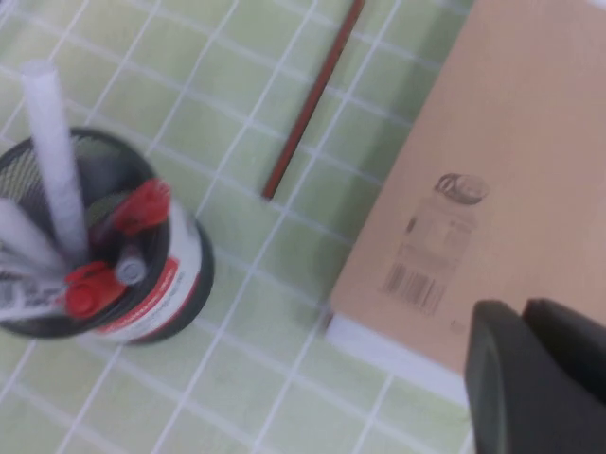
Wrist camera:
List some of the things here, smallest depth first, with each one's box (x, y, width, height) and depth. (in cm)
white marker: [115, 240, 32, 46], 22.9 cm
brown cardboard notebook: [331, 0, 275, 372], 29.6 cm

